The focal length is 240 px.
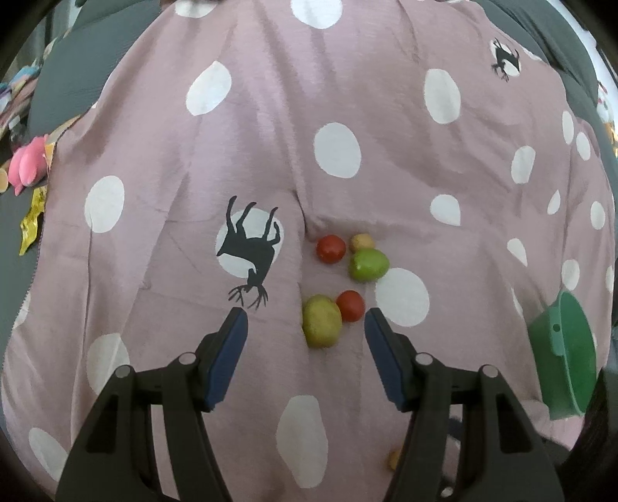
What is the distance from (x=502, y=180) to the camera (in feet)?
0.904

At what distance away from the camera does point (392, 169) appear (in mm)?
290

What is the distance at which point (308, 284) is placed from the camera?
220 mm

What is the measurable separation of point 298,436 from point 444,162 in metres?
0.350

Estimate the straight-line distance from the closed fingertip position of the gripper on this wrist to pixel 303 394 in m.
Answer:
0.060

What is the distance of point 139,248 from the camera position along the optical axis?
194mm

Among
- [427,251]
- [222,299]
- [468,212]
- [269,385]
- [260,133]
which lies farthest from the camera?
[468,212]

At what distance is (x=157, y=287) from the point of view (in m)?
0.185

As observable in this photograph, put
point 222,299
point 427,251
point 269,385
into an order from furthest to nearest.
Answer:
1. point 427,251
2. point 222,299
3. point 269,385

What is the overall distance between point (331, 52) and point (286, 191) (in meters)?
0.179

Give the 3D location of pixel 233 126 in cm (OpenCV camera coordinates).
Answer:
(-7.9, -13.2, 21.3)

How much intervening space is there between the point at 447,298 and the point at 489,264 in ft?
0.305

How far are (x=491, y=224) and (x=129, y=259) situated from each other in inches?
20.89

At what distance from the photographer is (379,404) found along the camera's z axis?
16.2cm

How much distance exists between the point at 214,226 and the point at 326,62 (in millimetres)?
224

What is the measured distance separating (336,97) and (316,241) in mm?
171

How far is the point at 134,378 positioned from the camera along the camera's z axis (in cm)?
5.8

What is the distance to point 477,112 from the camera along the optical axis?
0.213 metres

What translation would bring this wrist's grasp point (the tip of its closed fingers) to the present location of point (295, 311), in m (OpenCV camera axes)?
(-0.010, 0.009, 0.043)

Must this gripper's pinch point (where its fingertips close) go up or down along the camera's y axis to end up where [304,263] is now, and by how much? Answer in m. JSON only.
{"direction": "up", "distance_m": 0.025}

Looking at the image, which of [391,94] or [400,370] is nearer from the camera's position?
[400,370]

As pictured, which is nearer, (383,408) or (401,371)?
(401,371)

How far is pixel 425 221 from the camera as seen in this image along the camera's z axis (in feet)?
0.904

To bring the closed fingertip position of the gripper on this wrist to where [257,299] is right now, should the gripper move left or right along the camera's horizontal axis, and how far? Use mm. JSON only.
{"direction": "left", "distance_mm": 45}

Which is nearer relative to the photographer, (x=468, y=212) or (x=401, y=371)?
(x=401, y=371)

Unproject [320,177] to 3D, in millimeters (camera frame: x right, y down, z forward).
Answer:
(12, -81, 246)

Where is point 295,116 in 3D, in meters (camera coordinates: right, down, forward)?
(-0.015, -0.143, 0.219)
